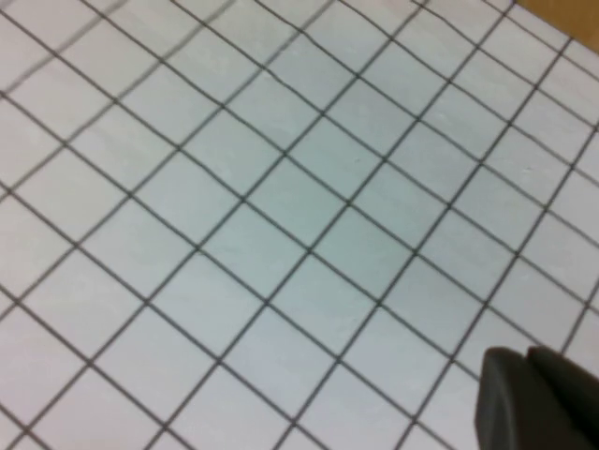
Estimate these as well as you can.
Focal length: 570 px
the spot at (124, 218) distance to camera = 31.4 cm
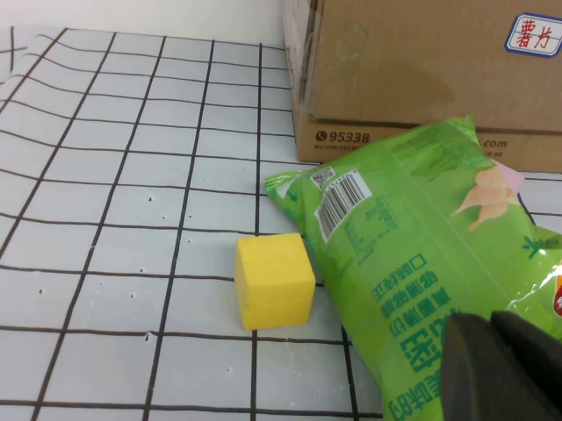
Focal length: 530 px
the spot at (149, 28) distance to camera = 54.5 cm
